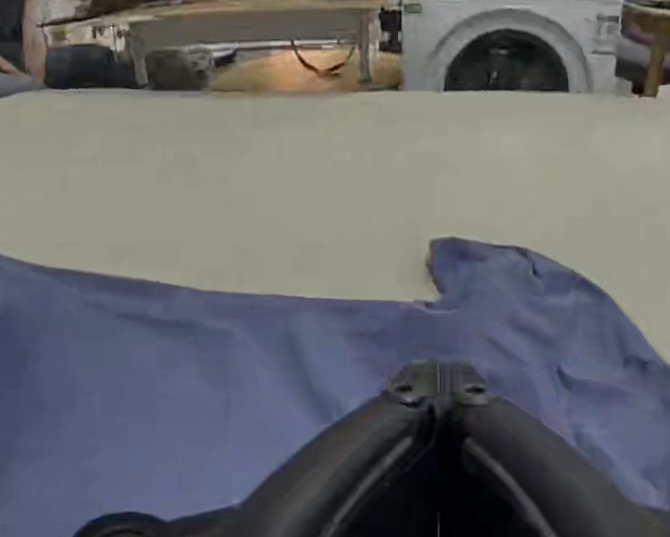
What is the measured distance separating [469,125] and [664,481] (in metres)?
0.57

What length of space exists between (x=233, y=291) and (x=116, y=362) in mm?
111

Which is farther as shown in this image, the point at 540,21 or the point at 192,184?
the point at 540,21

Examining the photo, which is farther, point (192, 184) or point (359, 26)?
point (359, 26)

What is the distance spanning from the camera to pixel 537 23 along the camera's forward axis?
0.93 meters

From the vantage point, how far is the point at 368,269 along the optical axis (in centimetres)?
38.0

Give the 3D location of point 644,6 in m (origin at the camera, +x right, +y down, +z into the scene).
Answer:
(0.749, -0.624, 0.799)

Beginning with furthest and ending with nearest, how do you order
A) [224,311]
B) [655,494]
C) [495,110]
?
[495,110] → [224,311] → [655,494]

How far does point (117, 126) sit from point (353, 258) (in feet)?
1.96

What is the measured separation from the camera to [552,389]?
9.70 inches

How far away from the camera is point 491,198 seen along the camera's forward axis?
456 mm

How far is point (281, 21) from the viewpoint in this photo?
1.03 m

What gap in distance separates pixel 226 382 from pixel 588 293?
24.5 centimetres

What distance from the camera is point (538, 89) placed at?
1064mm

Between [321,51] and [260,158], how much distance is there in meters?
1.17

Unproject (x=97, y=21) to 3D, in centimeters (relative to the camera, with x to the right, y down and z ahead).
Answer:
(-67.4, -60.2, 100.9)

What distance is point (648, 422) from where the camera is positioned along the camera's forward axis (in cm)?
20.8

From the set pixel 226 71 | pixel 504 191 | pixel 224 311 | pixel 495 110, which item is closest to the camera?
pixel 224 311

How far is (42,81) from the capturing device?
1333mm

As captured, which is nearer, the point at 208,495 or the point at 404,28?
the point at 208,495

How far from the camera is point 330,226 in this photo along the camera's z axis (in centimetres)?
44.0

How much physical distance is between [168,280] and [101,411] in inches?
5.63

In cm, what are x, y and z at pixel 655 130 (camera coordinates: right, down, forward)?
(50.9, -20.4, 57.6)
